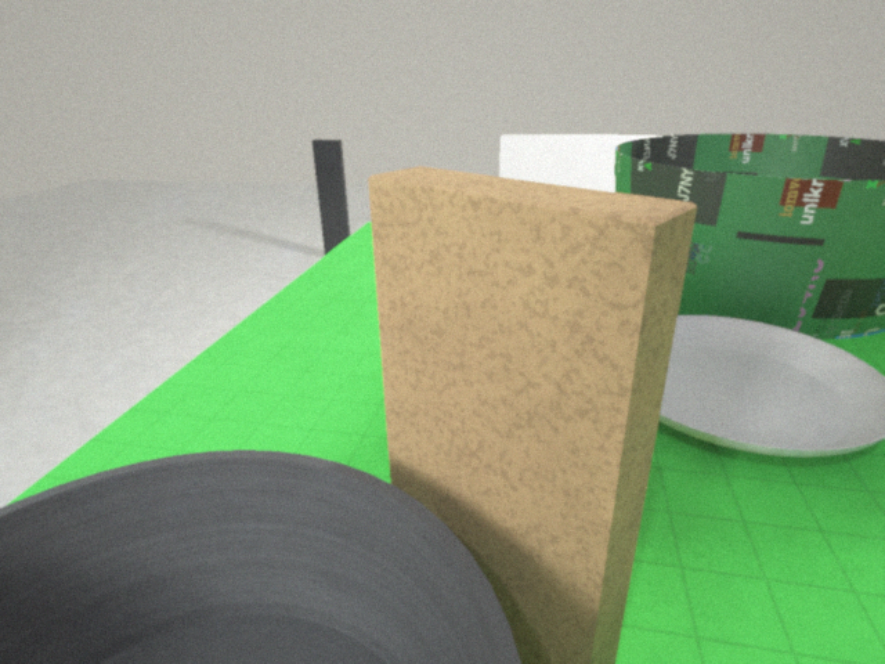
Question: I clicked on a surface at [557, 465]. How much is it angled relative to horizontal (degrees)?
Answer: 90 deg.

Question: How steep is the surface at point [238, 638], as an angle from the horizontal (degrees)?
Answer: 0 deg.

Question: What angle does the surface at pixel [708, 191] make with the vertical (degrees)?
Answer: 4 deg.

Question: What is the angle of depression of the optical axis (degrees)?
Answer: 25 deg.

